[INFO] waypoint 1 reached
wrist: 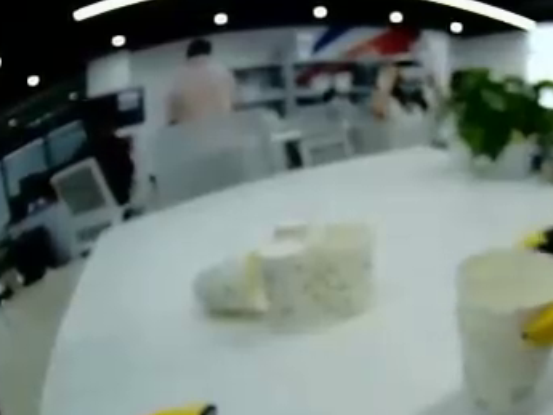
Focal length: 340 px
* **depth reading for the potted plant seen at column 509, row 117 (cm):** 66.7
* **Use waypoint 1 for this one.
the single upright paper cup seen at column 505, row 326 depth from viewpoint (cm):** 13.5
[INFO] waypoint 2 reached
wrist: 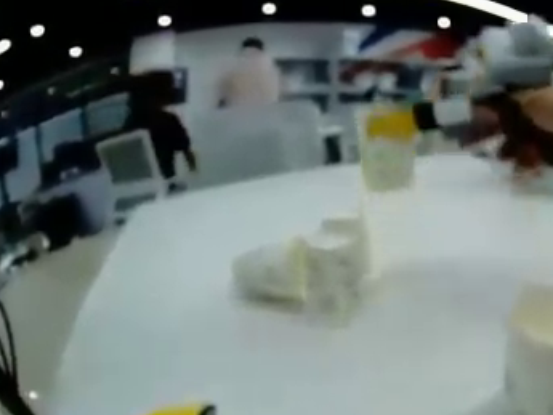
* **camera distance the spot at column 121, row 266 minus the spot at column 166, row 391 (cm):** 32.1
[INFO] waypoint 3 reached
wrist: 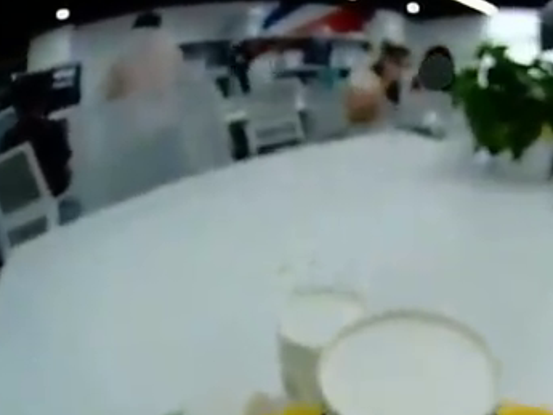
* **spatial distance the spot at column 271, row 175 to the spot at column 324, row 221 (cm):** 32.4
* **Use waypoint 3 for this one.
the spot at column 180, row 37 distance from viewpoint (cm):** 441.9
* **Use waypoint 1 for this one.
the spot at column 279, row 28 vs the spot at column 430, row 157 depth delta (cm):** 395.3
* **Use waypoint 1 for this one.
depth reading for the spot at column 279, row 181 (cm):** 111.4
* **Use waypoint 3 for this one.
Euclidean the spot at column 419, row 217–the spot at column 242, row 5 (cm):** 531.5
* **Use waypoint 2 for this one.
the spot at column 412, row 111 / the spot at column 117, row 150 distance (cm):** 203.9
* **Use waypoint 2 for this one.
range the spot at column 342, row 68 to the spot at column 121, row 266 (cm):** 527.7
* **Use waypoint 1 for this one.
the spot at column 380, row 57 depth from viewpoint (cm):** 555.5
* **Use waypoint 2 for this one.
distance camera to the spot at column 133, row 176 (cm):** 205.5
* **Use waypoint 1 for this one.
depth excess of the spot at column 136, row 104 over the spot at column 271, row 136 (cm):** 164.6
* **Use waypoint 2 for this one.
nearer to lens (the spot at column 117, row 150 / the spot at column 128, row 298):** spot at column 128, row 298
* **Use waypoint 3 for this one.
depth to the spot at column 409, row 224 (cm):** 45.2
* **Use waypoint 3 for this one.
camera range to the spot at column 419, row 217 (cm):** 47.6
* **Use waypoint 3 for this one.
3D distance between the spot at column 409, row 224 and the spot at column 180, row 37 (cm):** 498.7
